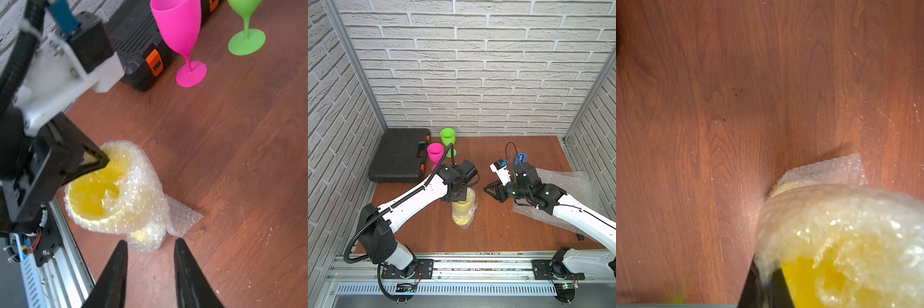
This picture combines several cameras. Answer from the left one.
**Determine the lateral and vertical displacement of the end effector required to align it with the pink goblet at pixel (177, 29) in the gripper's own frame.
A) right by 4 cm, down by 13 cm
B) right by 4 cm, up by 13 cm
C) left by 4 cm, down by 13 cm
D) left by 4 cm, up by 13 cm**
B

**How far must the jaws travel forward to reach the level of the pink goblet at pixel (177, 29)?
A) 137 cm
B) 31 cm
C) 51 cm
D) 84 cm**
B

